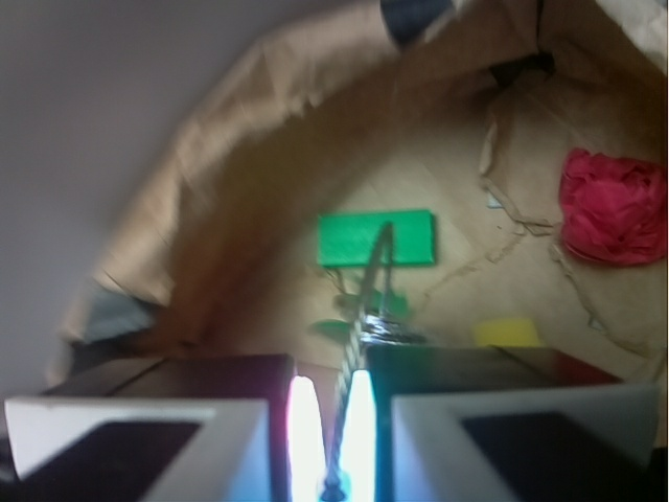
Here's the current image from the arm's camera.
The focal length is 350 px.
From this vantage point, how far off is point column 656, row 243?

~13cm

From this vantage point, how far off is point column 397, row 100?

~17cm

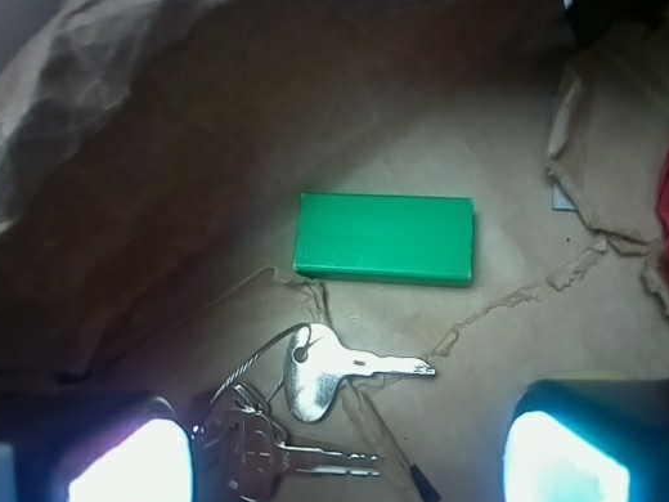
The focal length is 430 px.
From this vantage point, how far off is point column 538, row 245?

~15cm

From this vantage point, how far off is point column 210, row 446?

~14cm

